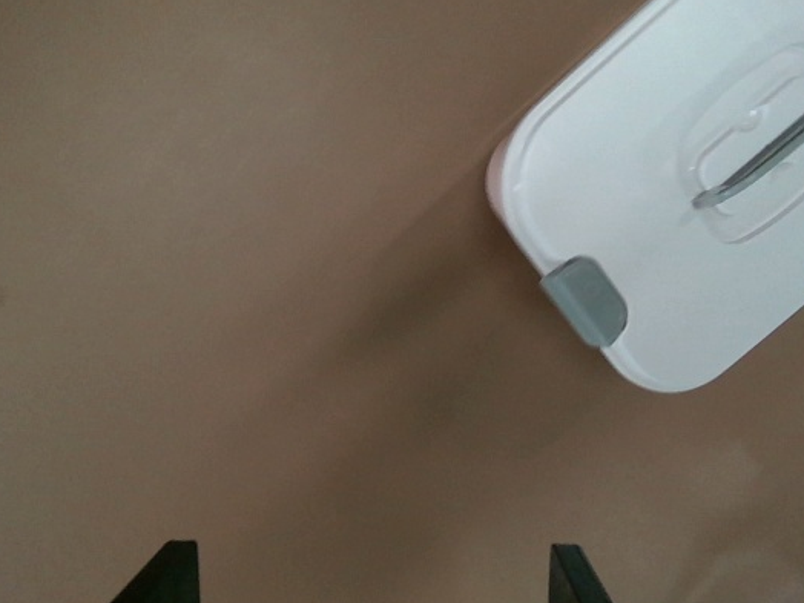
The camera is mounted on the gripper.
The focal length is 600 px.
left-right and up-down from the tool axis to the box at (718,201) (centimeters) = 21.2 to the right, then 12.8 up
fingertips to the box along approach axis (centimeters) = 24.1
